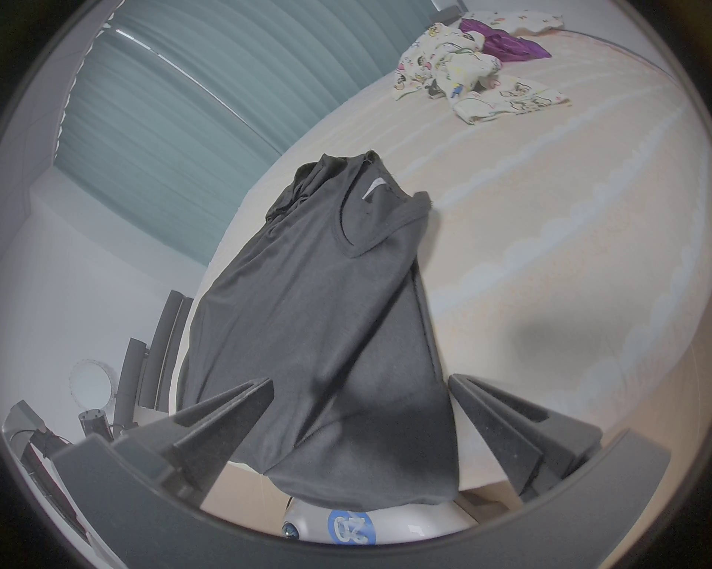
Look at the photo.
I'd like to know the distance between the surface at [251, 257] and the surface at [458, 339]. Approx. 347 millimeters
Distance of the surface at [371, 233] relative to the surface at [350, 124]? Approx. 484 millimeters
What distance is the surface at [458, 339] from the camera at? Approx. 92 millimeters
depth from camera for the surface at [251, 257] Approx. 325 millimeters
